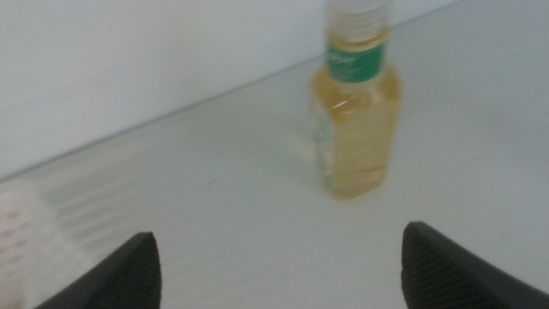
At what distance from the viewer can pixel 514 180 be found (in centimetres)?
37.6

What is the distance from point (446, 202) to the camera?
0.375 meters

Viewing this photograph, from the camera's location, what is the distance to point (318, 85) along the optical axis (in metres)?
0.293

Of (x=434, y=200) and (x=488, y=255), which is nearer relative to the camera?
(x=488, y=255)

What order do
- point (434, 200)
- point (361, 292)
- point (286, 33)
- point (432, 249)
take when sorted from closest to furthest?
point (432, 249), point (361, 292), point (434, 200), point (286, 33)

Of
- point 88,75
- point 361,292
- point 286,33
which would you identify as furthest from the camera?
point 286,33

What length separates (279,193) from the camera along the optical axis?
0.409m

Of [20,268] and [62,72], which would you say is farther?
[62,72]

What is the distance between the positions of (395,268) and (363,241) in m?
0.035

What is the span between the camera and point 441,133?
421 millimetres

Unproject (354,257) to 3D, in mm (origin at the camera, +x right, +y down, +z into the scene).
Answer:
(71, 92, 358)

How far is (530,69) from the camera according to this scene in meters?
0.451

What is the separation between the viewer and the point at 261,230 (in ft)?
1.272

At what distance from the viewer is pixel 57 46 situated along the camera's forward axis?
1.258 feet

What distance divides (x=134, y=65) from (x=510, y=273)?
40.8cm

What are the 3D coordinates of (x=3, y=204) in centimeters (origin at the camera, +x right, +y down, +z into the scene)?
(-19.2, 3.5, 28.1)

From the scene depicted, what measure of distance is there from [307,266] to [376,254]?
62mm

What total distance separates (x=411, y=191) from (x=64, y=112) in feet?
1.245

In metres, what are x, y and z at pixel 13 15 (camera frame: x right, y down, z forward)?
(-0.228, -0.122, 0.348)

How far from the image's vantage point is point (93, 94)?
1.447ft

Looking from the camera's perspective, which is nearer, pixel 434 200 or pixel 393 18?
pixel 434 200

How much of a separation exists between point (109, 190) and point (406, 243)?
399 mm

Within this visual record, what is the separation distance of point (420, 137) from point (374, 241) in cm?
12.9
